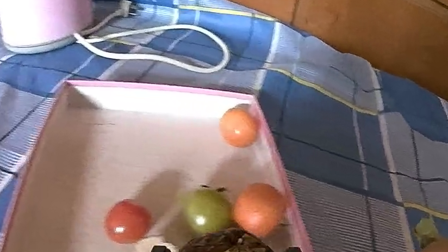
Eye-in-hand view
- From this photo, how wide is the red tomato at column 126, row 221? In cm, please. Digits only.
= 2.8
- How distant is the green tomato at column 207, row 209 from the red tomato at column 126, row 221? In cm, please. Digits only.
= 5.2
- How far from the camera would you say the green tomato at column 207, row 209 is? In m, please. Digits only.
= 0.213
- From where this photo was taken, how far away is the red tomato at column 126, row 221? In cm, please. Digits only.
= 19.9
